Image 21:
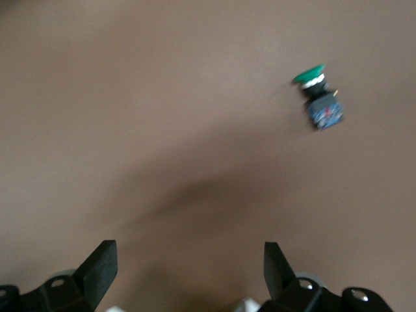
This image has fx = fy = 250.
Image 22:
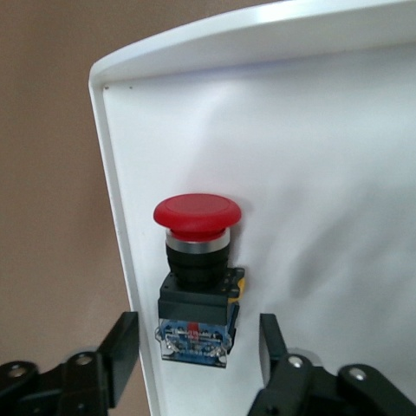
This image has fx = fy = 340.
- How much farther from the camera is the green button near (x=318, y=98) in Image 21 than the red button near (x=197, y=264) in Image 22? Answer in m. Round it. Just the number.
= 0.15
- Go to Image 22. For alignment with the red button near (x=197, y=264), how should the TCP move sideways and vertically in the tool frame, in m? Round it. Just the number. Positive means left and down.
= (0.00, -0.03)
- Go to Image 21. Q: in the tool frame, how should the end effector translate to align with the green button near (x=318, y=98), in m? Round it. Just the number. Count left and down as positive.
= (-0.16, -0.12)
